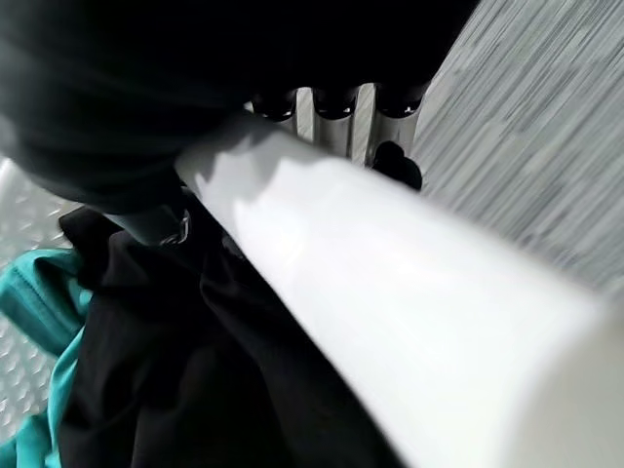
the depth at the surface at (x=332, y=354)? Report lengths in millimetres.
67
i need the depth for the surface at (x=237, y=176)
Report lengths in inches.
2.8
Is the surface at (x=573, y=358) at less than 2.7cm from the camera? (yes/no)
no
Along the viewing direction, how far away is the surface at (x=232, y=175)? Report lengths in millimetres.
72
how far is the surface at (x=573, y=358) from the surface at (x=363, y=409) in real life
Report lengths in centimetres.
5.1
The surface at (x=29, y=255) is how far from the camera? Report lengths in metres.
0.144
